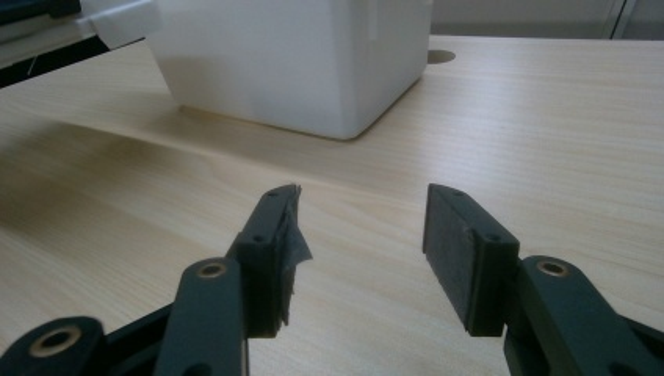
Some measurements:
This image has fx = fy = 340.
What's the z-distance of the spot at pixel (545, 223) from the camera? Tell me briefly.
Looks like 0.177m.
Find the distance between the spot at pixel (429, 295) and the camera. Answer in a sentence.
Its depth is about 0.152m.
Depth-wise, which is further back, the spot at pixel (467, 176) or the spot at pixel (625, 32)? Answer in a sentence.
The spot at pixel (625, 32) is deeper.
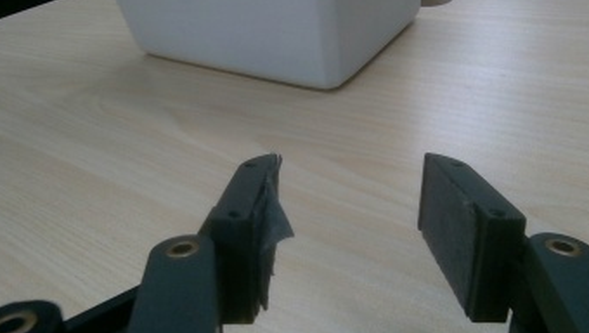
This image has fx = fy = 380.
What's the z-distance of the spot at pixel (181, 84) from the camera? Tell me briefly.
Looks like 0.305m.
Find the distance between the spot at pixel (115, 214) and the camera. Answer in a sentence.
Its depth is about 0.200m.
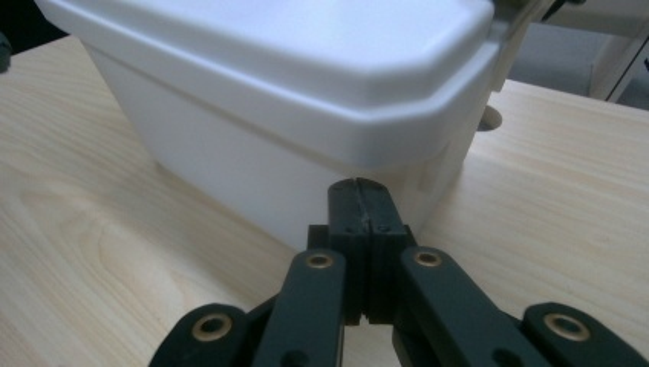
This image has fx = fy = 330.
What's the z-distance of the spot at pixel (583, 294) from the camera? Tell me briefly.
Looks like 0.190m.
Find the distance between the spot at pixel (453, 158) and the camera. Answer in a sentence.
Its depth is about 0.210m.
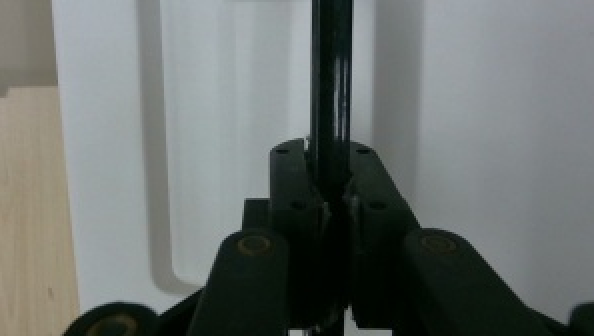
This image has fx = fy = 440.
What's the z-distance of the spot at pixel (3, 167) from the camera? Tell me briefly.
Looks like 0.301m.
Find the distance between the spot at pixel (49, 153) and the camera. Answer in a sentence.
Its depth is about 0.289m.
